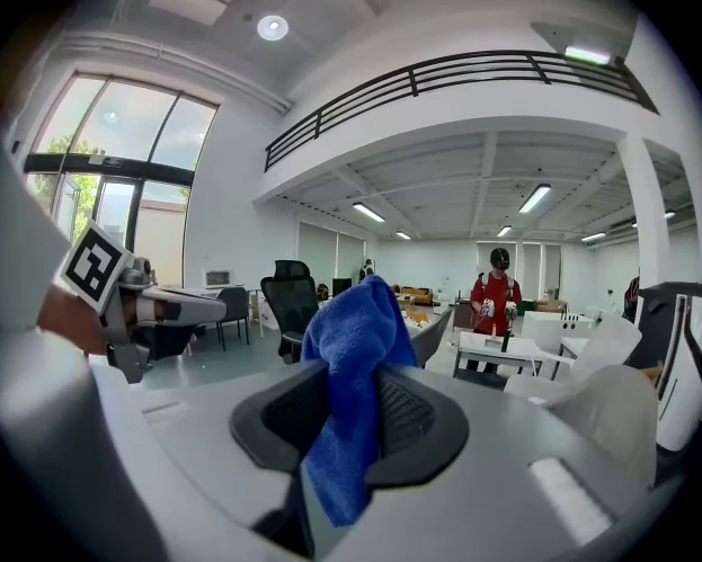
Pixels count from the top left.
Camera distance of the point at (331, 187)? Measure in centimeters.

294 centimeters.

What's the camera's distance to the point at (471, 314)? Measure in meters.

3.04 meters.

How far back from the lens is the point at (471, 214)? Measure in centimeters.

349 centimeters.

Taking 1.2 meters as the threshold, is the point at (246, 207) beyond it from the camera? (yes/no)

Yes.

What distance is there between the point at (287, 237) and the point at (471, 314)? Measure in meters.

4.29 meters.

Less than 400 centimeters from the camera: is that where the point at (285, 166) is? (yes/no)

Yes.

